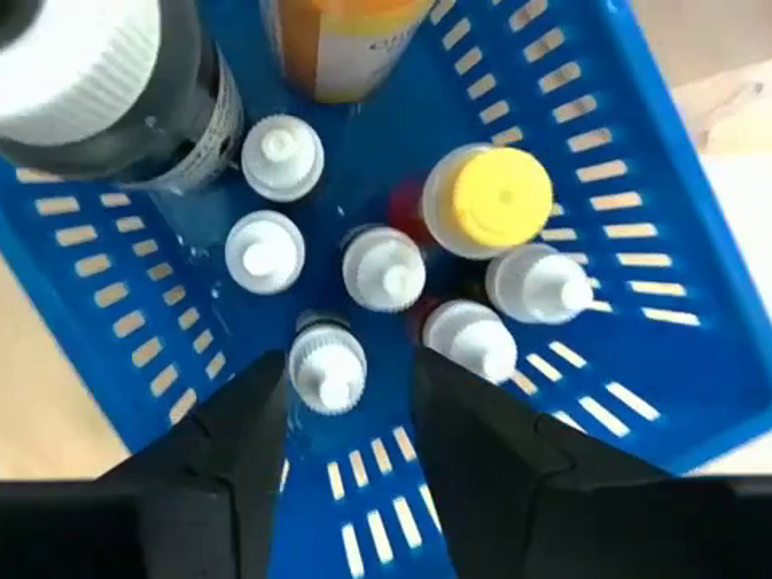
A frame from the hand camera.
If the only one of the dark bottle at (x=89, y=86) and the white cap at (x=264, y=240) left unmoved is the one nearest the lens, is the white cap at (x=264, y=240) left unmoved?
No.
Numbering the items starting from the image's left edge, which gets number 1, the white cap at (x=264, y=240) or the dark bottle at (x=89, y=86)?
The dark bottle.
If you stood in front of the camera facing into its lens, which hand would be on the side of the white cap at (x=264, y=240): left or right?
Right.
Is `depth(the white cap at (x=264, y=240)) - depth(the dark bottle at (x=89, y=86))` positive or negative?
Positive.
